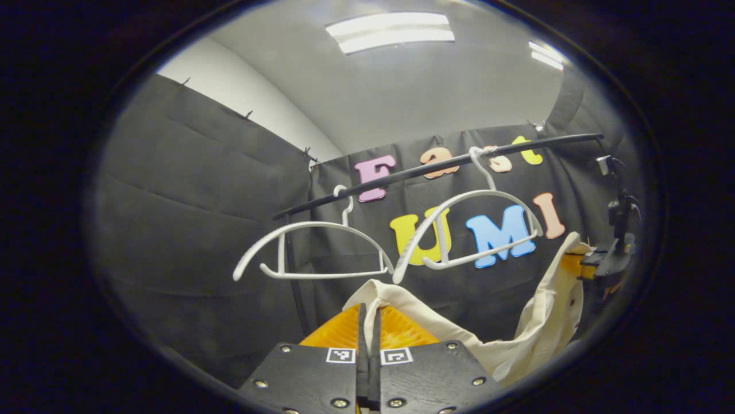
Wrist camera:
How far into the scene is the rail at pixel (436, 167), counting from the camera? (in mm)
301 millimeters
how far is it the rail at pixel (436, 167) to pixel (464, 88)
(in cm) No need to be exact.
220 centimeters
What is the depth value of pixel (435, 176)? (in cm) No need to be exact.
104 centimeters
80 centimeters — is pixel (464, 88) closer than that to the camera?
no
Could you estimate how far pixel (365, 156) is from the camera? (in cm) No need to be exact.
128 centimeters
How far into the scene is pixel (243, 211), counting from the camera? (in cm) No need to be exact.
73 centimeters
